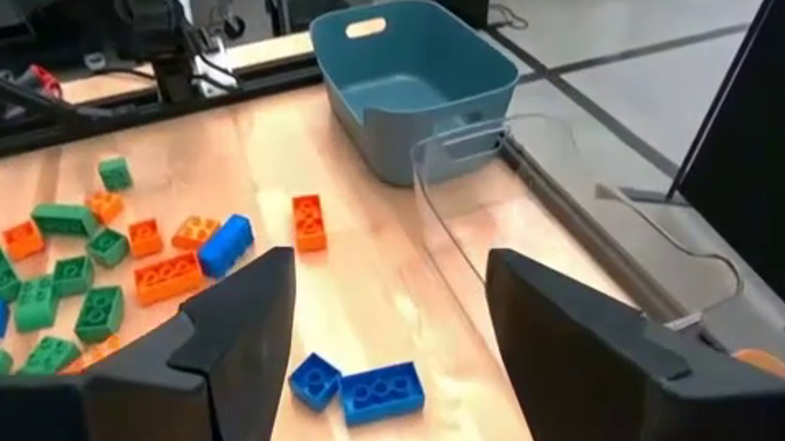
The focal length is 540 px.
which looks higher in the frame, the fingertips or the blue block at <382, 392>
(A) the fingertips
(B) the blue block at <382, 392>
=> A
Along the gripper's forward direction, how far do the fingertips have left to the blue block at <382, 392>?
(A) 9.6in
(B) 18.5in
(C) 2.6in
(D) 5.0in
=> A
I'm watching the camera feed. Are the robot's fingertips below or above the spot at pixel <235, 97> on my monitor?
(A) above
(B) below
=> B
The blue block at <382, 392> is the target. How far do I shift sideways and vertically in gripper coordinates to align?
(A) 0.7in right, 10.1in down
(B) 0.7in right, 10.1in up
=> A
